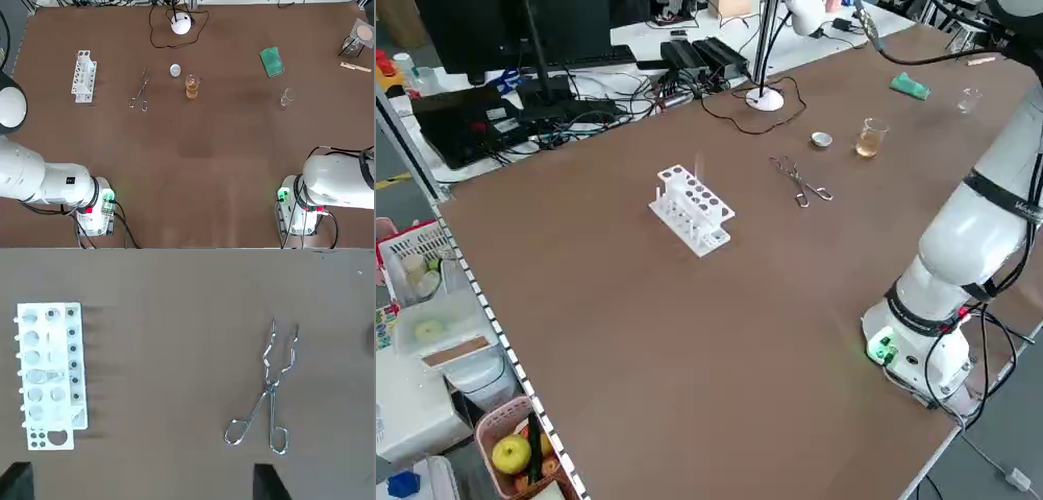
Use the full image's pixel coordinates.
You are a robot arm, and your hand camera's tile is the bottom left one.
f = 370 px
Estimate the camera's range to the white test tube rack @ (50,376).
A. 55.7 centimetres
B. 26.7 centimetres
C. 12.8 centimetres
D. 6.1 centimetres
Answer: A
